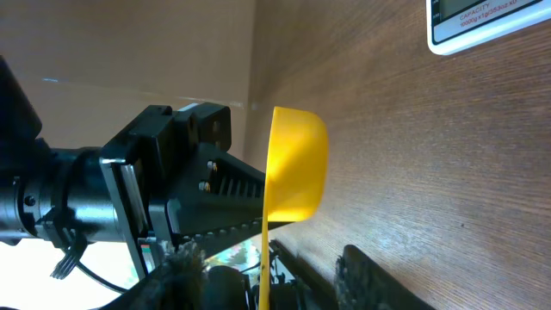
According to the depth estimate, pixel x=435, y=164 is 219 millimeters from the camera.
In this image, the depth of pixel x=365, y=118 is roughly 310 millimeters.
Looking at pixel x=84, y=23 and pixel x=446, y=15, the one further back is pixel x=84, y=23.
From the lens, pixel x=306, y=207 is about 140 millimeters away.
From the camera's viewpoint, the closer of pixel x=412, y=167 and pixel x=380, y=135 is pixel x=412, y=167.
